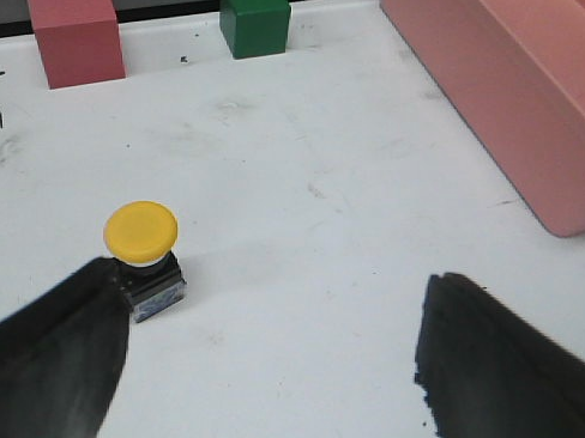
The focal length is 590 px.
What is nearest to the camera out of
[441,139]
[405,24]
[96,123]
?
[96,123]

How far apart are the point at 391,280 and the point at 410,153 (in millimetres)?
118

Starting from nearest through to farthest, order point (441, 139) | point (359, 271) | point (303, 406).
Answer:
1. point (303, 406)
2. point (359, 271)
3. point (441, 139)

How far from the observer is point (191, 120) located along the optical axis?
459mm

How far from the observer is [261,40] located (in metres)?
0.495

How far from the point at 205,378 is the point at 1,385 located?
0.283 m

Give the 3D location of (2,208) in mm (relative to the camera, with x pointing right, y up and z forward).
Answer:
(-193, 7, 394)

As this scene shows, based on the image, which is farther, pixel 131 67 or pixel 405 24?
pixel 405 24

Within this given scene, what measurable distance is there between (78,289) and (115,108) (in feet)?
1.270

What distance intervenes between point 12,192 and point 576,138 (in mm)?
375

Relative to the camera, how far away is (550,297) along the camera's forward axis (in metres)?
0.407

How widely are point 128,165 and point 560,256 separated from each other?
317 mm

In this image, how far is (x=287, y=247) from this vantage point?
40.4cm

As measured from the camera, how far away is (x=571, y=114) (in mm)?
375

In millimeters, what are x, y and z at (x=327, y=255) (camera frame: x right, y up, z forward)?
(24, -25, 404)

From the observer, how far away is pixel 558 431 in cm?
7.6

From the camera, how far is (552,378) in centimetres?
7.9

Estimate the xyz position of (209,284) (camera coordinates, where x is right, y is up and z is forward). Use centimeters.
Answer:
(-5.3, -4.2, 38.1)

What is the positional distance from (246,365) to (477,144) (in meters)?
0.264

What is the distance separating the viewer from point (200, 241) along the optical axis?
398 millimetres

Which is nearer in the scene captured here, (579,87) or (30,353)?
(30,353)

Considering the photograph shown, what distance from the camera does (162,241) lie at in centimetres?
31.0

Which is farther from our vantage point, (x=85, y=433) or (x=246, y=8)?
(x=246, y=8)
